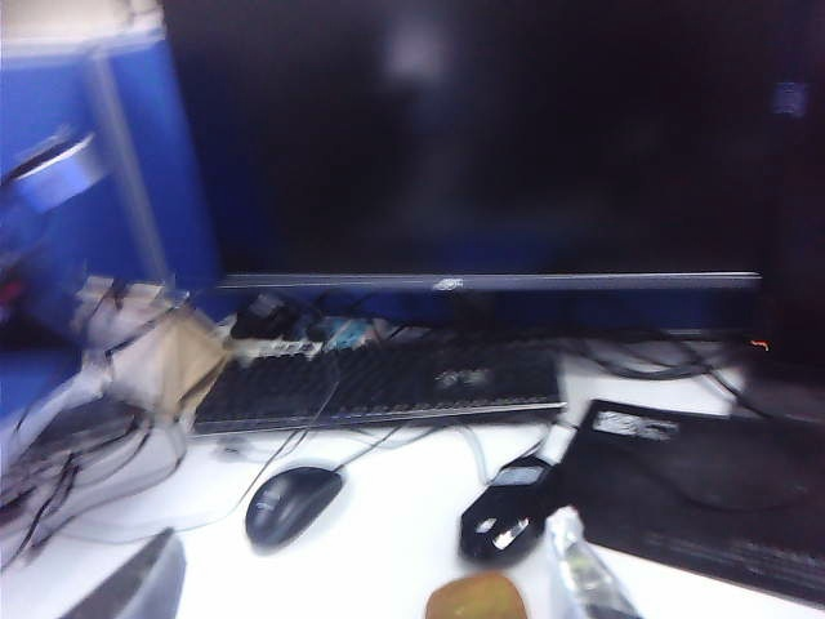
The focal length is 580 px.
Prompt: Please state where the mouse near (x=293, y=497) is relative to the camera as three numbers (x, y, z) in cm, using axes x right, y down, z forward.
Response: -11.5, 17.3, 53.5

